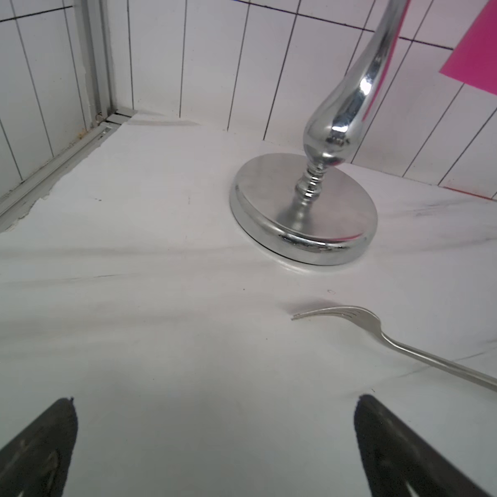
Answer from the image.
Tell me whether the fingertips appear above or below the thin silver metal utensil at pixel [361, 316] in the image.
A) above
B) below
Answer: B) below
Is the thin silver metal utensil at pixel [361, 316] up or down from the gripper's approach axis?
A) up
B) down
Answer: B) down
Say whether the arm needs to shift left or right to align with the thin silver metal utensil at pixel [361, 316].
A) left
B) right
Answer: B) right
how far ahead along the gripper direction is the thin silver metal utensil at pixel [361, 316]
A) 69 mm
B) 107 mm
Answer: B) 107 mm
